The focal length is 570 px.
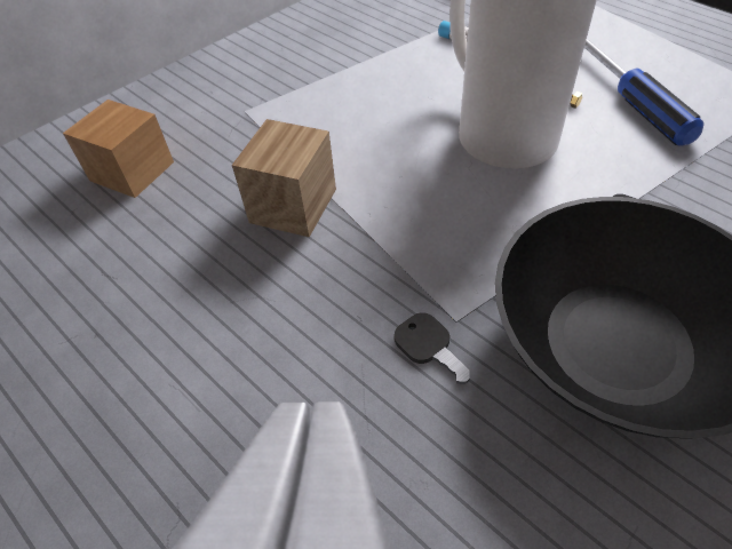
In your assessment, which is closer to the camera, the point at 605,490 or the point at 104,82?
the point at 605,490

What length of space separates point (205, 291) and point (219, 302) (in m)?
0.012

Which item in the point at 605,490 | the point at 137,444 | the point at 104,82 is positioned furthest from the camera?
the point at 104,82

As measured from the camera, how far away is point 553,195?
1.124 feet

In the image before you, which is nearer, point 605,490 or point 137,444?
point 605,490

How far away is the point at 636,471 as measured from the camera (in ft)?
0.778

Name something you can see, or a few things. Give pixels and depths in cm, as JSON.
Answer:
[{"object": "mug", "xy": [517, 74], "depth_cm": 31.0}, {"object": "key", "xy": [429, 344], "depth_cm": 27.8}, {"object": "bowl", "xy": [649, 318], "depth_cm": 27.9}, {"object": "screwdriver", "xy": [653, 101], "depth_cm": 36.8}, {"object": "block", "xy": [286, 176], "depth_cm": 29.8}]

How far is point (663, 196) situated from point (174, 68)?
1.197ft

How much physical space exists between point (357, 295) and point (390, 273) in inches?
0.90

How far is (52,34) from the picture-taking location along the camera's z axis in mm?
647

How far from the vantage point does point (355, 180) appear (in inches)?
14.15

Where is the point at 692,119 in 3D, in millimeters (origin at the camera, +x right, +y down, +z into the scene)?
(205, -97, 349)

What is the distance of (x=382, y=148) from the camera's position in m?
0.378

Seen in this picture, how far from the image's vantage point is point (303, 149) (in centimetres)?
31.2

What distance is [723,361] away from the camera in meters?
0.252

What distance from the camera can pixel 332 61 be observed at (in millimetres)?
449

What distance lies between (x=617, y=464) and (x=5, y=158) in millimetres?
408

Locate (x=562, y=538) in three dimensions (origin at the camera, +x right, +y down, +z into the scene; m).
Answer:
(0.078, 0.104, 0.223)
